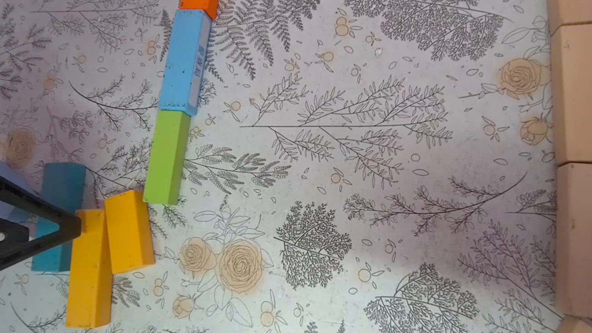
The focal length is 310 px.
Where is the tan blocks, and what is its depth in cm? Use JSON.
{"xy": [583, 90], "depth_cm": 20.3}
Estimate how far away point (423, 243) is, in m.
0.222
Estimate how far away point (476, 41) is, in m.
0.235
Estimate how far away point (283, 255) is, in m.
0.240
